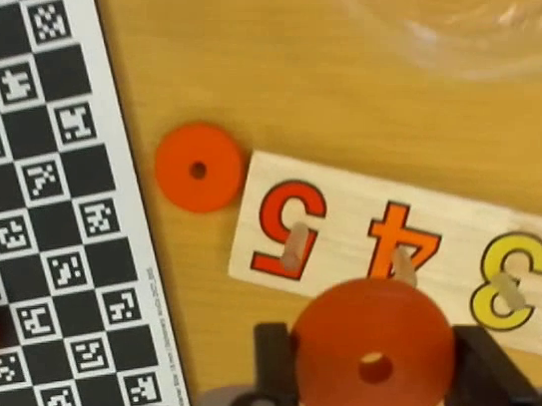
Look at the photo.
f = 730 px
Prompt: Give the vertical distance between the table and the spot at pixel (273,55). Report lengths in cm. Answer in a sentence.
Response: Its height is 0.0 centimeters.

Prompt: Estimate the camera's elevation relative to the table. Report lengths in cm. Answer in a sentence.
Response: The camera is at 30.0 centimeters.

